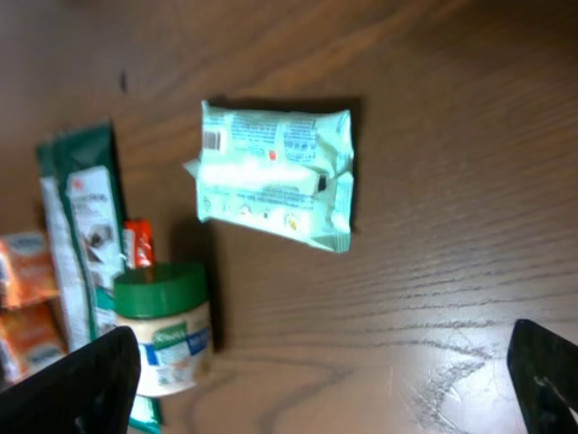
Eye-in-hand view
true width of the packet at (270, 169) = 7.3 centimetres
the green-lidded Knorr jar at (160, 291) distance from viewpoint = 26.5 centimetres
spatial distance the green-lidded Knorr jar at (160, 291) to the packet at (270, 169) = 11.4 centimetres
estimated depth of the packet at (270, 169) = 23.9 centimetres
